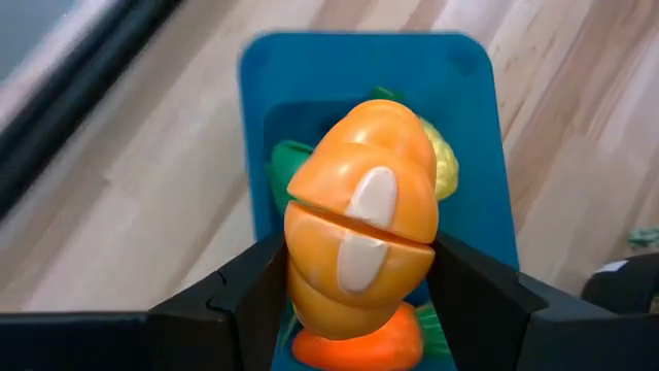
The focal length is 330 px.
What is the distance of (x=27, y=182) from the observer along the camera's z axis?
178 millimetres

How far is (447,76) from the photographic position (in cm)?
18.7

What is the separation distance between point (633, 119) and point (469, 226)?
0.204m

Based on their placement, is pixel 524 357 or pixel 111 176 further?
pixel 111 176

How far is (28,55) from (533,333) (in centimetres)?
25.7

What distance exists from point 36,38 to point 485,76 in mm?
245

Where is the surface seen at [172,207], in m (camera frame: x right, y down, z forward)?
(-0.092, 0.011, 0.191)

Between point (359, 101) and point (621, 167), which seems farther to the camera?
point (621, 167)

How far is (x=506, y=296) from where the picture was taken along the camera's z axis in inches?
2.56

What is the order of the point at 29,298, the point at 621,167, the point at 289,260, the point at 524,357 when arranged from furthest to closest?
the point at 621,167 > the point at 29,298 > the point at 289,260 > the point at 524,357

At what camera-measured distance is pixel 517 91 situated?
0.817 ft

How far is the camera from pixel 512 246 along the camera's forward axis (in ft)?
0.534

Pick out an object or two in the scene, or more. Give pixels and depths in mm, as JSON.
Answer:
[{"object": "orange oval fruit", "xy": [360, 247], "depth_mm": 80}]

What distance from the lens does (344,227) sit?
0.266ft

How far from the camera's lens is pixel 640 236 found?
0.260 m

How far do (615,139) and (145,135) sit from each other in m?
0.343

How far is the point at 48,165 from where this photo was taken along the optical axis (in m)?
0.182

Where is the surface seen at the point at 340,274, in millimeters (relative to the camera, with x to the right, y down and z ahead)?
(2, 21, 81)
